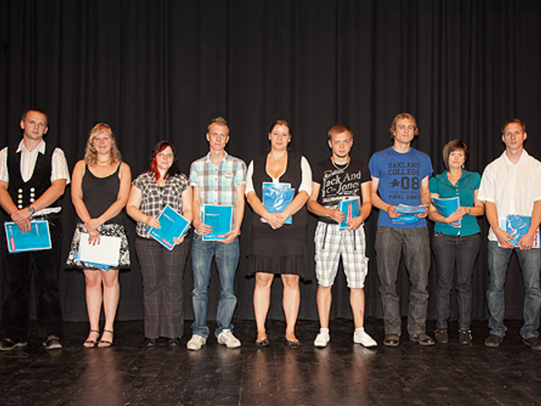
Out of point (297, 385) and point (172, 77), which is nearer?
point (297, 385)

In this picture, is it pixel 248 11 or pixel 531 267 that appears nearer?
pixel 531 267

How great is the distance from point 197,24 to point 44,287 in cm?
298

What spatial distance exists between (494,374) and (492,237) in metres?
1.22

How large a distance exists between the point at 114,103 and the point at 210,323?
8.08ft

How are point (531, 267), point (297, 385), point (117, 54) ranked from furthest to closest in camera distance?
point (117, 54) → point (531, 267) → point (297, 385)

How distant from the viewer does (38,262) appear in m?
3.90

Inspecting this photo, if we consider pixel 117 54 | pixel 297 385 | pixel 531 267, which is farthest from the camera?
pixel 117 54

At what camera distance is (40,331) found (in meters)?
3.96

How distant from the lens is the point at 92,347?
380cm

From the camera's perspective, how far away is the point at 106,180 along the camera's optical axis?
386cm

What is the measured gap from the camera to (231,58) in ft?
16.3

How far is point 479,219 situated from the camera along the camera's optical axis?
4975 millimetres

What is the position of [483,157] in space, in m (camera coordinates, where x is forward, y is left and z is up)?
(5.03, -2.27, 0.49)

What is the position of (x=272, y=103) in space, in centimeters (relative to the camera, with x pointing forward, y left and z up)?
(497, -2, 104)

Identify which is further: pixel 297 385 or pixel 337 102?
pixel 337 102

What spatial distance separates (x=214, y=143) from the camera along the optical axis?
12.6 feet

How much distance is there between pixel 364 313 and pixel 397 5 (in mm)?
3202

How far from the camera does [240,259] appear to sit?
4.90 metres

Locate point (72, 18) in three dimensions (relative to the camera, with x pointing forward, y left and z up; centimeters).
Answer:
(498, 207, 193)

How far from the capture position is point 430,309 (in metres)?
4.89

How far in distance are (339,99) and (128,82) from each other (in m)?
2.22

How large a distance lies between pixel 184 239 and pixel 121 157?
4.53ft
